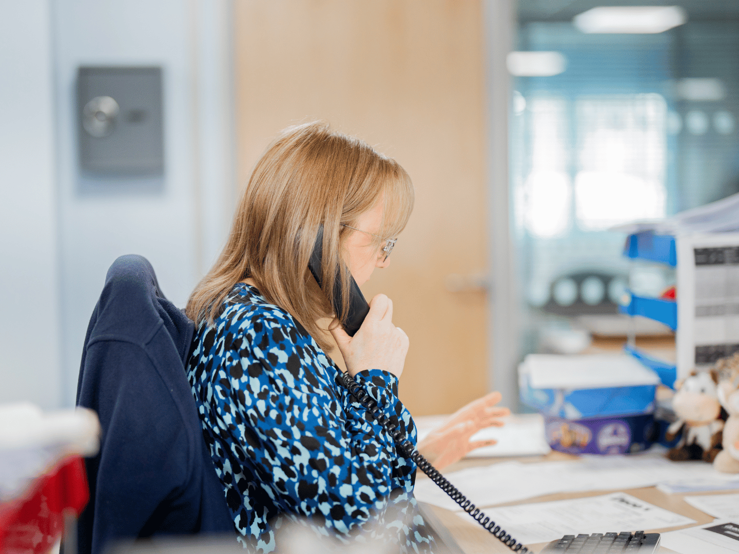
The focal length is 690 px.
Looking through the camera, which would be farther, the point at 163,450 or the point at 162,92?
the point at 162,92

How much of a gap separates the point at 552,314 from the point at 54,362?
190 cm

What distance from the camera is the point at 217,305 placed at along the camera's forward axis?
1.03 meters

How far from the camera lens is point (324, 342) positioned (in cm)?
115

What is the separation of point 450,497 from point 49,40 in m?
2.18

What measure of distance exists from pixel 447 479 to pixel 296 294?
1.46ft

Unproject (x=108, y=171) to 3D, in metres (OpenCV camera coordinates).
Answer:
(-0.96, -0.39, 2.53)

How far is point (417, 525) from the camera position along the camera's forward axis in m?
1.04

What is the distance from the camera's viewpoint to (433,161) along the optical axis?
2.68 meters

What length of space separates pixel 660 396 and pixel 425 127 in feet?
4.81

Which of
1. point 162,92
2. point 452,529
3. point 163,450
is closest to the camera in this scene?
point 163,450

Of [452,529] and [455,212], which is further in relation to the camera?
[455,212]

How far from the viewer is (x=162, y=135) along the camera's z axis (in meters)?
2.53

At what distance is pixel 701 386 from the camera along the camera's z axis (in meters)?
1.32

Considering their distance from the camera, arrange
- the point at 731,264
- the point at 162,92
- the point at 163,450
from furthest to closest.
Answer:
the point at 162,92 > the point at 731,264 > the point at 163,450

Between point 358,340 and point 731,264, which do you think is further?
point 731,264

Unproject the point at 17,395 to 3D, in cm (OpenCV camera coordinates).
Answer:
(-126, 42, 247)

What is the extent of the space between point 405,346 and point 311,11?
6.01 ft

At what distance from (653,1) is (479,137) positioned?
2.98 ft

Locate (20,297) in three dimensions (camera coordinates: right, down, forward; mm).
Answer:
(-1241, 74, 2463)

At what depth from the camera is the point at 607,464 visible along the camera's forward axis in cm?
134

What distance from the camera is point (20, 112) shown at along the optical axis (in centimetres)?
243

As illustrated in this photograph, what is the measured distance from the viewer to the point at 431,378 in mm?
2704
